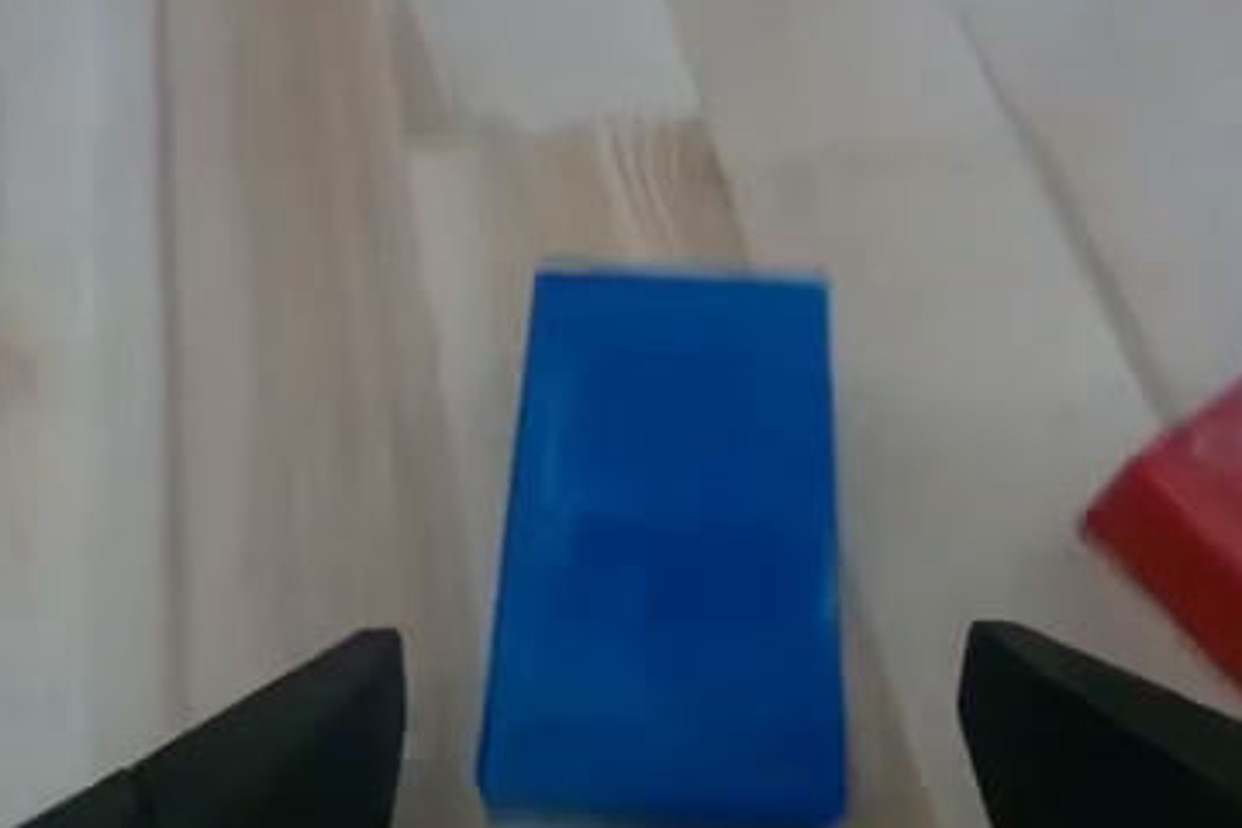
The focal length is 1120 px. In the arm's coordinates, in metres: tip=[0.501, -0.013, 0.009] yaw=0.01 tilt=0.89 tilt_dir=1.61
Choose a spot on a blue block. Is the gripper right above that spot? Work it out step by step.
Blue block: pixel (664, 539)
Spot straight below the gripper: (701, 675)
Gap right in the picture ~ -0.004 m
Gap up in the picture ~ 0.014 m
Picture right, in the arm's axes = (cos(yaw), sin(yaw)) = (cos(0.01), sin(0.01)) = (1.000, 0.010)
Picture up, in the arm's axes = (-sin(yaw), cos(yaw)) = (-0.010, 1.000)
Move = gap right * picture right + gap up * picture up = -0.004 * (1.000, 0.010) + 0.014 * (-0.010, 1.000) = (-0.004, 0.014) m
Goal = tip + move = (0.501, -0.013) + (-0.004, 0.014) = (0.497, 0.001) m
Length of the move = sqrt((-0.004)**2 + 0.014**2) = 0.015 m
Lined up (within 0.02 m)? 0.015 < 0.02, so yes
